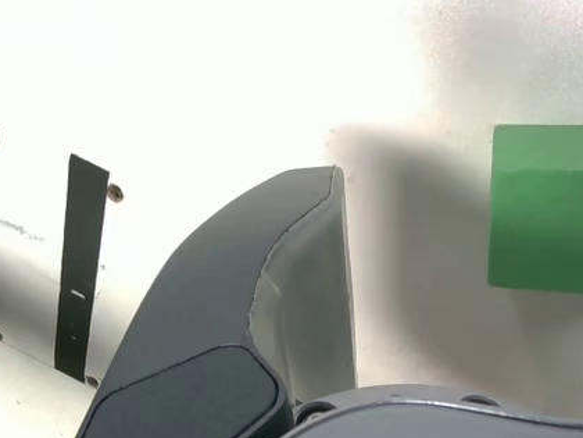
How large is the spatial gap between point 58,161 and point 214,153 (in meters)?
0.079

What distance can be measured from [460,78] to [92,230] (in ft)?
0.600

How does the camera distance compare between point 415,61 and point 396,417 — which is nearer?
point 396,417

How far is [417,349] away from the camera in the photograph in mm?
236

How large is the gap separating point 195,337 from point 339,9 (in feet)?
0.449

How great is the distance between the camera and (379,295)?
0.752 ft

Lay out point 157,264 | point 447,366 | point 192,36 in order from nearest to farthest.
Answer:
point 192,36 < point 447,366 < point 157,264

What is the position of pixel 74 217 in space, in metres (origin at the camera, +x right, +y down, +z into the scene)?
(-0.103, -0.001, 0.266)

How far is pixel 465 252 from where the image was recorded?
0.206 meters

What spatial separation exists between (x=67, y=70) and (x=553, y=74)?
0.185 meters

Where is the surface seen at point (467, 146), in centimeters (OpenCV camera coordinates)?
(6.2, -2.5, 18.7)

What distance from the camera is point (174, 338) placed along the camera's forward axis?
0.080m

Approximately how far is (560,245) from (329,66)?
0.319 feet

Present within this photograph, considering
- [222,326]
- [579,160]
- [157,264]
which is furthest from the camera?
[157,264]

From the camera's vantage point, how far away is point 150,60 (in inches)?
8.39

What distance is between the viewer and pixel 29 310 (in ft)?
1.022

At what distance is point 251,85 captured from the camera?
204 millimetres

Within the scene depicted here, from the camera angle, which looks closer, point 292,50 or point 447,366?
point 292,50

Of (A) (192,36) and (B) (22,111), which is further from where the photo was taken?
(B) (22,111)

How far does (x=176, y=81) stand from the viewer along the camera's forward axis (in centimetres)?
21.4

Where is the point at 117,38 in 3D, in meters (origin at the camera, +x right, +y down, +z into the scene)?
(-0.066, -0.069, 0.213)

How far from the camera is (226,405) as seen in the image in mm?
68

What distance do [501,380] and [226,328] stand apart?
0.189 metres
